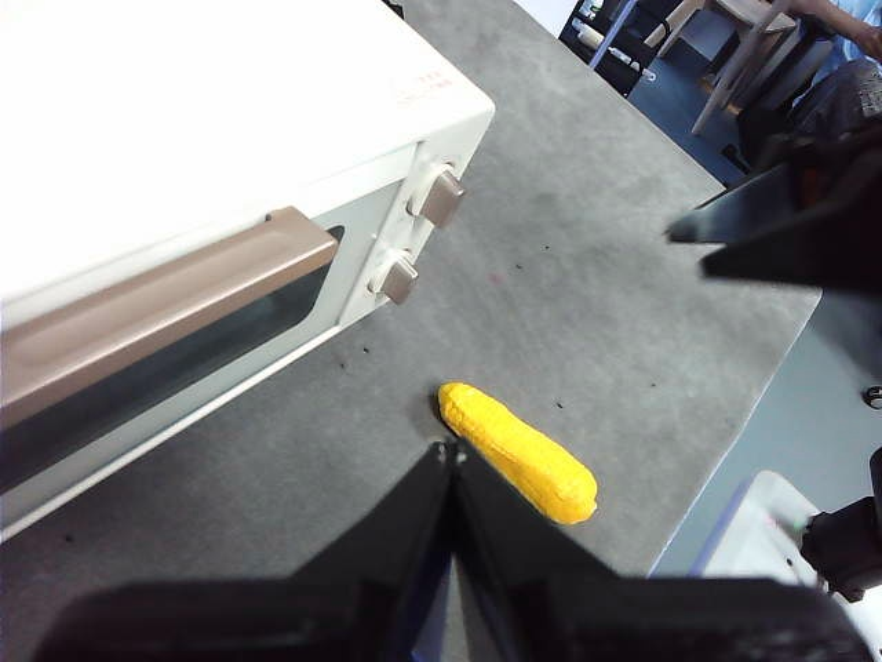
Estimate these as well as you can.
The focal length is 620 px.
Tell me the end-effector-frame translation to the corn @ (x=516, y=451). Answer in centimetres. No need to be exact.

Right: 4 centimetres, then down: 16 centimetres, then forward: 27 centimetres.

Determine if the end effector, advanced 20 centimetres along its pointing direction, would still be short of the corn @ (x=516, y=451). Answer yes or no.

Yes.

